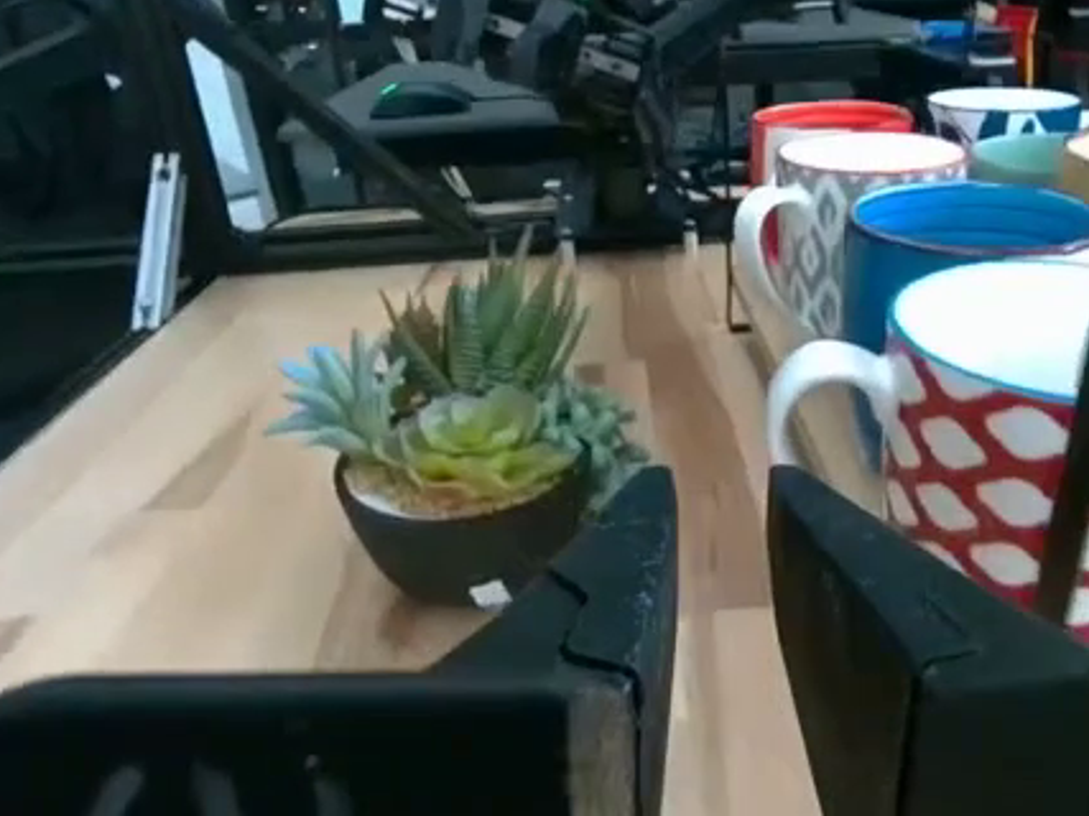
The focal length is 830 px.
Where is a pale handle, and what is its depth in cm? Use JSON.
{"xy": [830, 360], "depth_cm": 21.2}
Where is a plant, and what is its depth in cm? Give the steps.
Location: (462, 460)
Edges: (292, 392), (555, 481)
Apparent size = sqrt((555 - 292)**2 + (481 - 392)**2) = 278 px
Physical size ~ 10.5 cm
Distance = focal length * physical size / apparent size = 830 * 10.5 / 278 = 31.3 cm
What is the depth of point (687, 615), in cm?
32.4
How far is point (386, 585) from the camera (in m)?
0.348
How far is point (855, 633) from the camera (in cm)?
7.2
